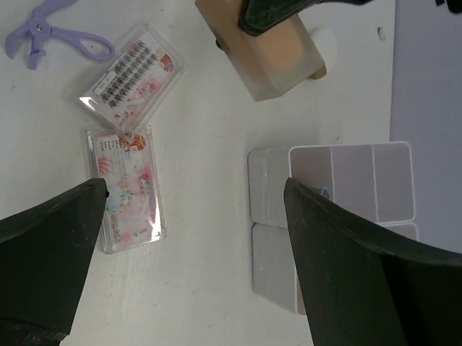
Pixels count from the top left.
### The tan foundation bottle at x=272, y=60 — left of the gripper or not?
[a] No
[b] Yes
a

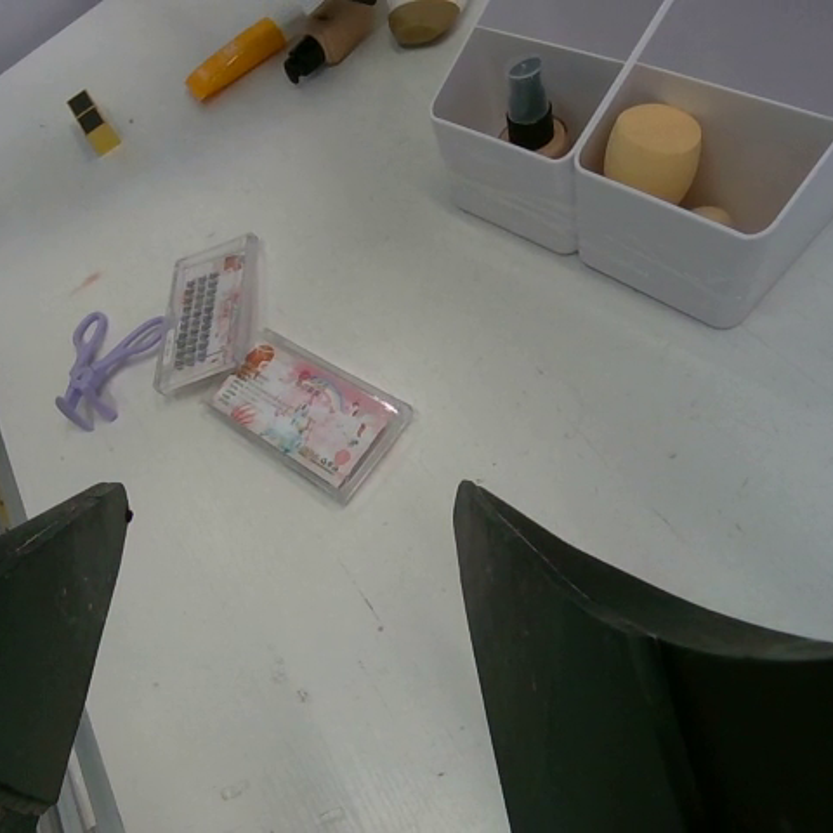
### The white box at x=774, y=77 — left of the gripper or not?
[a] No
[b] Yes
a

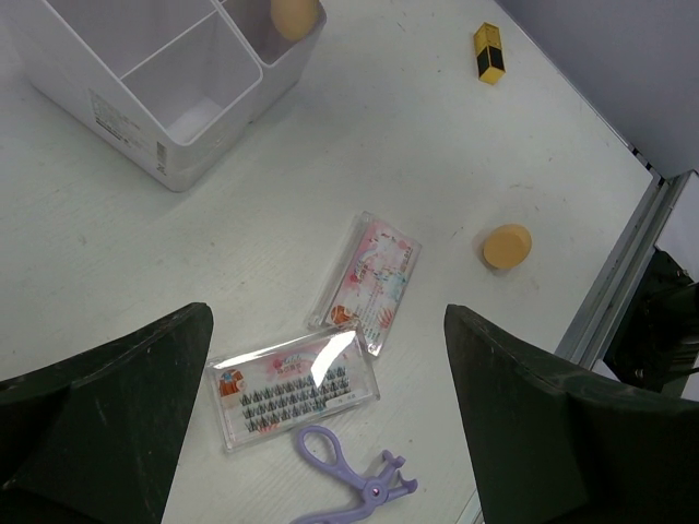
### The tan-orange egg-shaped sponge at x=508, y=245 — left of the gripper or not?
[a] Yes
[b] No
b

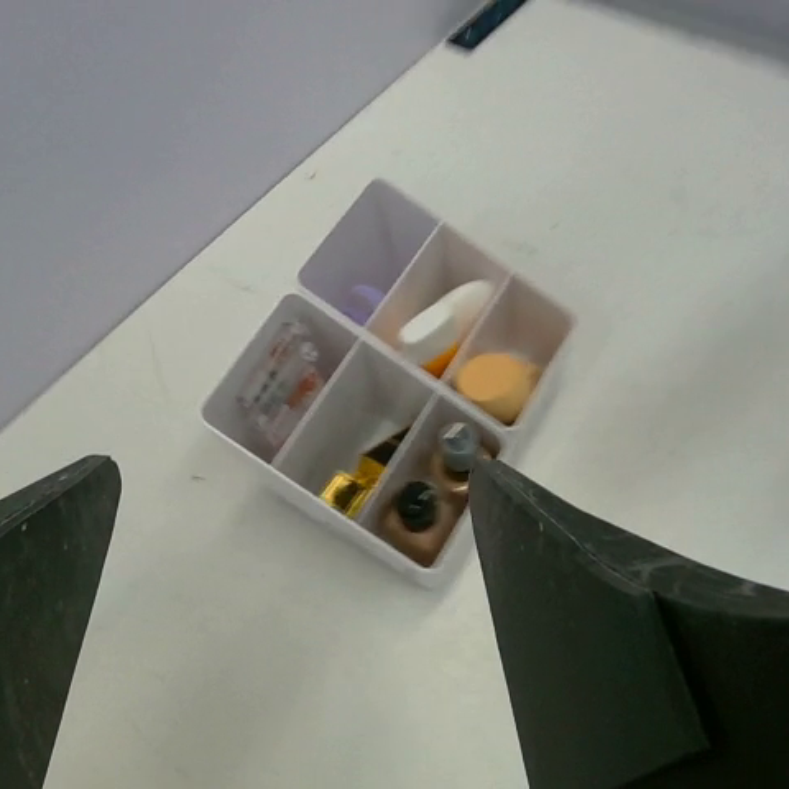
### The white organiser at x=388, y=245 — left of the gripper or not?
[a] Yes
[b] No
b

